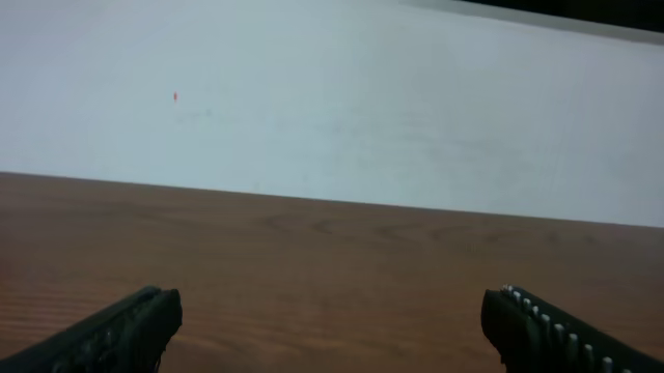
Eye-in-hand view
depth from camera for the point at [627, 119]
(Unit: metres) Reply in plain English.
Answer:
Its depth is about 0.650 metres.
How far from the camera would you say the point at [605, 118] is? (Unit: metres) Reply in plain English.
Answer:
About 0.645 metres from the camera.
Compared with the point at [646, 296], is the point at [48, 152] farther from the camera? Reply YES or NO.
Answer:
YES
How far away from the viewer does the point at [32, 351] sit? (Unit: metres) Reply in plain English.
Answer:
Looks like 0.060 metres.
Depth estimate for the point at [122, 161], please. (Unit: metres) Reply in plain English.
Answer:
I'd say 0.602 metres.
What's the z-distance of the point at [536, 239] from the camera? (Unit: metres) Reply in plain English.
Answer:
That's 0.629 metres.
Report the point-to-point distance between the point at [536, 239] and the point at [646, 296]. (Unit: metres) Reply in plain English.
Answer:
approx 0.168 metres
